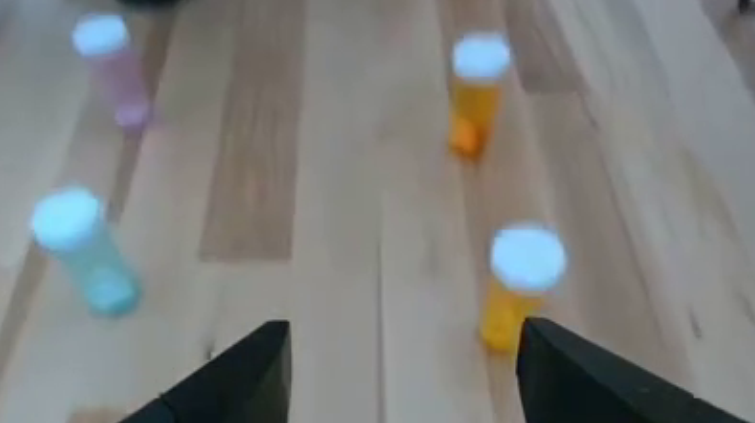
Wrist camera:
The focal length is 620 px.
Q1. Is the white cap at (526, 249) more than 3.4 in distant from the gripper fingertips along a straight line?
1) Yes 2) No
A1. 1

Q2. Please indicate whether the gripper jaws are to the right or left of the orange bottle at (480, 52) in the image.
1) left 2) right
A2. 1

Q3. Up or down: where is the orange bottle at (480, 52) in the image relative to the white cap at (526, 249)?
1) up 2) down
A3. 1

